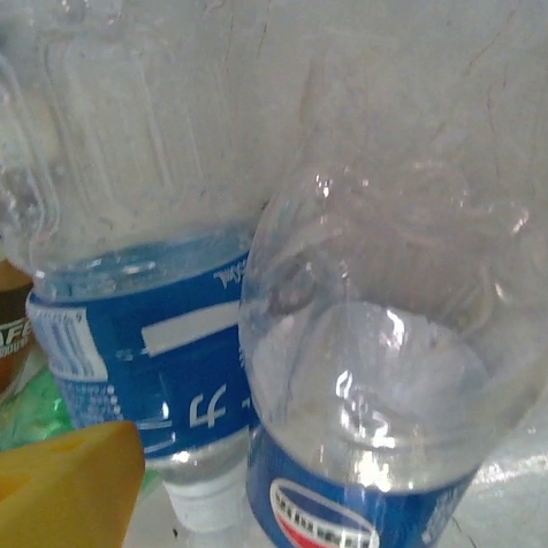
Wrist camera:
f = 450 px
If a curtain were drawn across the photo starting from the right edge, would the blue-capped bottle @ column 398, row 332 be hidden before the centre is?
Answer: yes
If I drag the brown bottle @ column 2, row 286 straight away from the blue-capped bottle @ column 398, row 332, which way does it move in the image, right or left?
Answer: left
